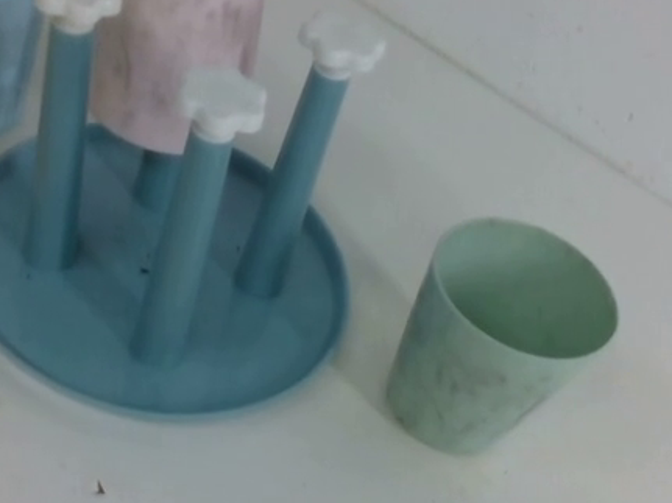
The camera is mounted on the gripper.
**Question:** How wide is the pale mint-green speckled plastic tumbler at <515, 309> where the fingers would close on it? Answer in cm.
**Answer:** 7.0 cm

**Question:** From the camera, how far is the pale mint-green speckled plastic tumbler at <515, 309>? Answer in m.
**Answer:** 0.434 m

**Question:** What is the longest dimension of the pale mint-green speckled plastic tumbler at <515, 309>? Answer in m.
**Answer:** 0.104 m

